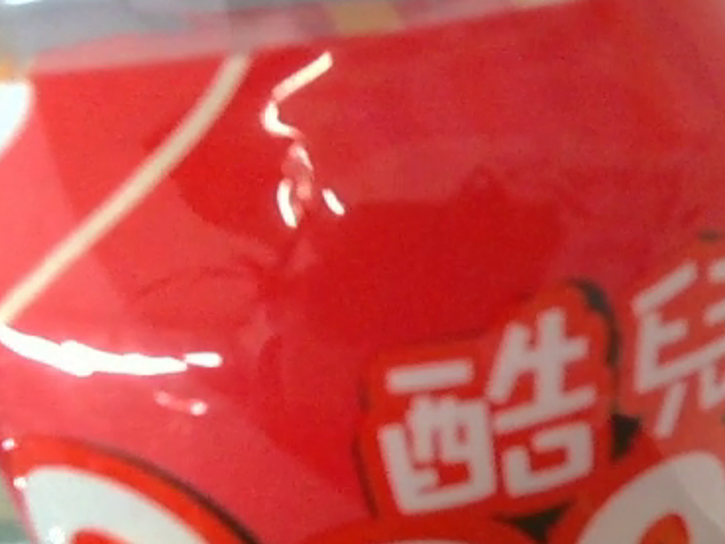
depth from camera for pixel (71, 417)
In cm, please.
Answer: 5.4 centimetres
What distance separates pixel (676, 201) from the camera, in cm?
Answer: 5.4 centimetres
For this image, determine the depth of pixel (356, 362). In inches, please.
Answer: 2.0 inches
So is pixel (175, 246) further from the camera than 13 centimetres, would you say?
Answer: No
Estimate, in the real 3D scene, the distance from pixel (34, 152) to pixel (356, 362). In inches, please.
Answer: 1.1 inches
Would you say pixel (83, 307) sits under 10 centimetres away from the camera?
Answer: Yes
